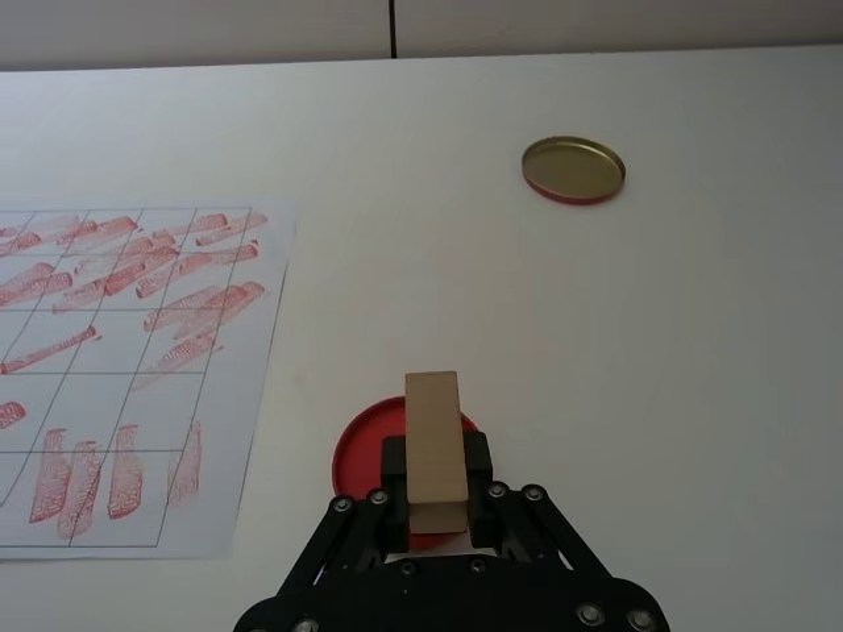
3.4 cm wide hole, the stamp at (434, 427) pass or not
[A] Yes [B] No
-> [A]
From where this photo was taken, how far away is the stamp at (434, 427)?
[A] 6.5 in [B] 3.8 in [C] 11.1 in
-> [A]
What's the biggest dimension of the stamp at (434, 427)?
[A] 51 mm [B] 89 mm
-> [A]
